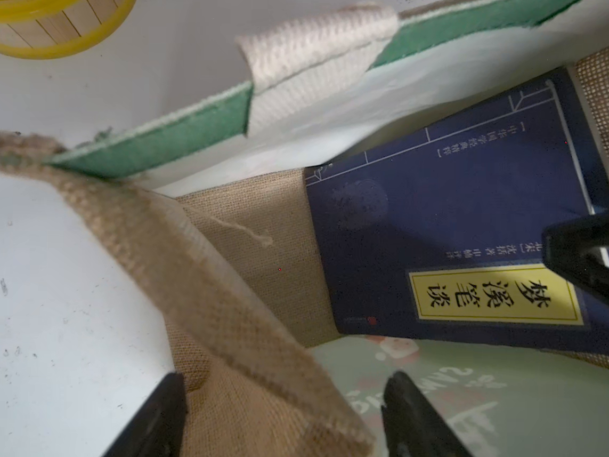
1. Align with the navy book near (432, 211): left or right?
Hmm, right.
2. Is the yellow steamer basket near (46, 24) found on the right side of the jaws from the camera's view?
no
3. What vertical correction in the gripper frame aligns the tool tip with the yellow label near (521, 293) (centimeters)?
For the arm to point straight at the yellow label near (521, 293), its up/down shift in the gripper's frame is 5.3 cm down.
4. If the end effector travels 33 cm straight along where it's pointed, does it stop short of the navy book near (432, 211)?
no
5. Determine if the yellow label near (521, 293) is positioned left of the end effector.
no
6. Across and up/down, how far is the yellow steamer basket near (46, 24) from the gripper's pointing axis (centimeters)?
The gripper should go 16.8 cm left and 6.8 cm up.
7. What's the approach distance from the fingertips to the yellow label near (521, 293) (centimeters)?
Still 9.2 cm.
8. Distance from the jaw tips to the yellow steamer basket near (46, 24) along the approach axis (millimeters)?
Roughly 213 mm ahead of the tips.
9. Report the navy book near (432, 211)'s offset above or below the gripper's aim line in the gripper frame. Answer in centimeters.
The up/down move of the end effector in its own frame that lines it up with the navy book near (432, 211) is 3.1 cm down.
